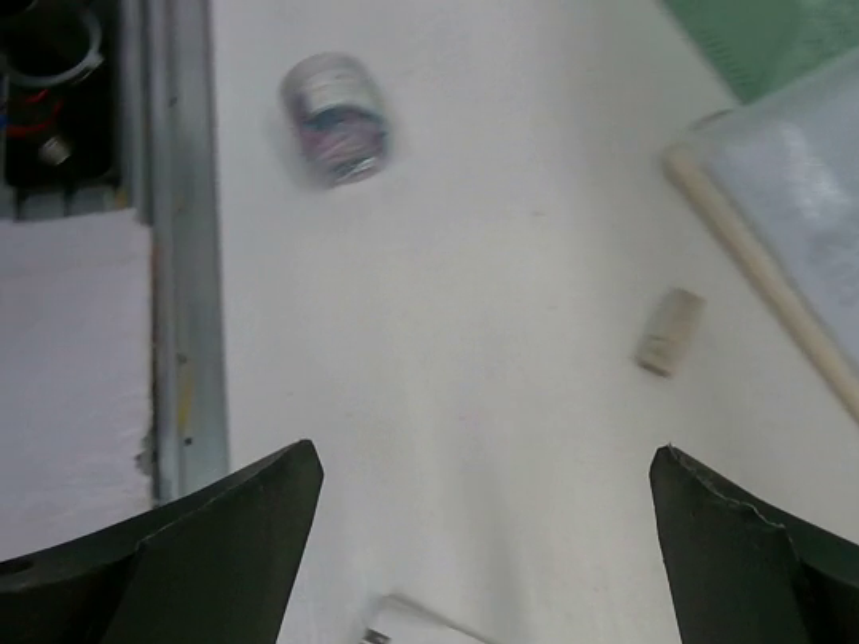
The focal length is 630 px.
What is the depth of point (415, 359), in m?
0.36
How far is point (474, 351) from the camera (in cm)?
36.1
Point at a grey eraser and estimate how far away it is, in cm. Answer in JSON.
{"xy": [671, 327], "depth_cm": 36.5}
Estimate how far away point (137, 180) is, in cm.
38.2
